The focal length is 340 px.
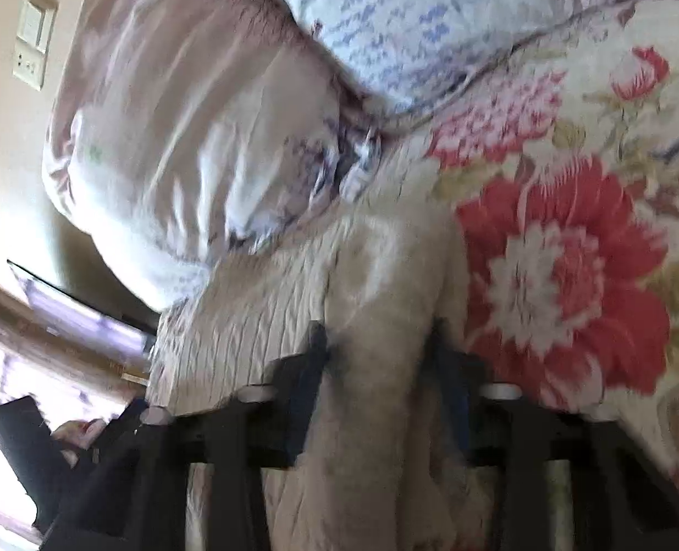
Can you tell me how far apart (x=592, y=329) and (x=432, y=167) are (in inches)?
5.45

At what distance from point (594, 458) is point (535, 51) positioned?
23.2 centimetres

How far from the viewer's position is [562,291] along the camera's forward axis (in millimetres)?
114

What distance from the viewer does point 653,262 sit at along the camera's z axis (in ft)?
0.278

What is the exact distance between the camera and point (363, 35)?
0.600 feet

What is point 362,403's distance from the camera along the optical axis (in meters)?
0.107

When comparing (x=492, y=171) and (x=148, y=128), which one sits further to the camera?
(x=148, y=128)

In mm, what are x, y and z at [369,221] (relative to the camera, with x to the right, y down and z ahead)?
(15, -27, 166)

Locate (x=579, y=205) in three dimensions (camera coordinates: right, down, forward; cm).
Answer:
(10.4, -2.9, 11.8)

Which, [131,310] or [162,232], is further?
[131,310]

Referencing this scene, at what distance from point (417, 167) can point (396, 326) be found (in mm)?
126

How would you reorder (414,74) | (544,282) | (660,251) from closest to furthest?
1. (660,251)
2. (544,282)
3. (414,74)

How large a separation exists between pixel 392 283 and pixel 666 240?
112 mm

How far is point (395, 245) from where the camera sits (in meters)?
0.141

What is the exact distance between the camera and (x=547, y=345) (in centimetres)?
11.2

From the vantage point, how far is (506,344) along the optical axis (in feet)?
0.414

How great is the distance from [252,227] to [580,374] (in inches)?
11.34

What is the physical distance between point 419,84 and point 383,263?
0.477ft

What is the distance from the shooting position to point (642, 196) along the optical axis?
3.68 inches

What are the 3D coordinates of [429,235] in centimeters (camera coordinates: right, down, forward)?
(3.8, -1.7, 14.0)

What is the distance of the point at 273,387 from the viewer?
0.093 meters

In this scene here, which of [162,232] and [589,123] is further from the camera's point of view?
[162,232]

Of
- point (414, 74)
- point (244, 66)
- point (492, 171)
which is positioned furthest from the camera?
point (244, 66)
